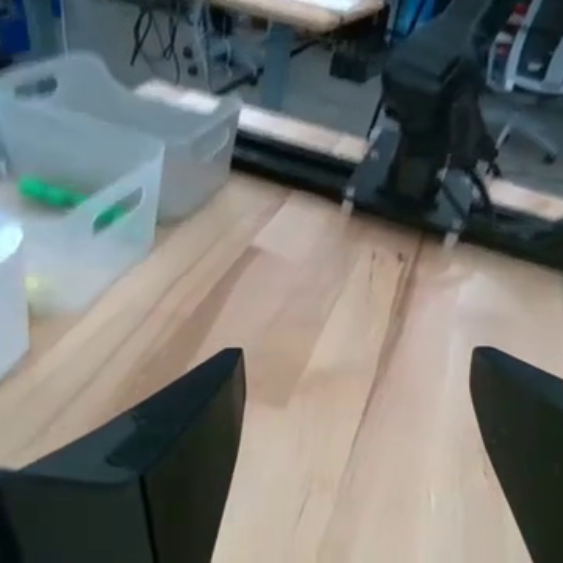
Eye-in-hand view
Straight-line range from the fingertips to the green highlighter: 39.7 centimeters.
